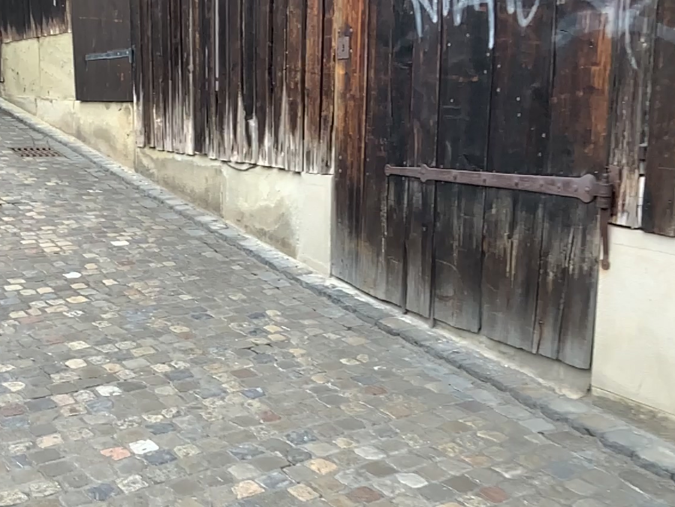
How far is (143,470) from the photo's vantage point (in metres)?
2.91

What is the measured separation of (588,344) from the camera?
3.59 metres

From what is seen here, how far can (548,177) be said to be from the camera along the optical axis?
3683 mm

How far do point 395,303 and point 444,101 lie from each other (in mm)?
1027

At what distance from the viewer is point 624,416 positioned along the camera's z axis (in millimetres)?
3468

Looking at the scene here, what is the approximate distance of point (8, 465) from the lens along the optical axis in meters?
2.87

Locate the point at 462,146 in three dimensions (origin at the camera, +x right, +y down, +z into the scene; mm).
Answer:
(515, -442, 4092)

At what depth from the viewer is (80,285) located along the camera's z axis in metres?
4.75

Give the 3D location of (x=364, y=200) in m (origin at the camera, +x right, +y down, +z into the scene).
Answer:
(0.13, -0.26, 4.77)

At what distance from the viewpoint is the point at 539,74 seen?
3685 mm

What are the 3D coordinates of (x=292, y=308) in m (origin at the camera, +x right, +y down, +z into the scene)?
(-0.22, 0.27, 4.68)

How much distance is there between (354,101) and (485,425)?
6.33 feet

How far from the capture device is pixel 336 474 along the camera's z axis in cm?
299

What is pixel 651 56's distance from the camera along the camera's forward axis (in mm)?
3249
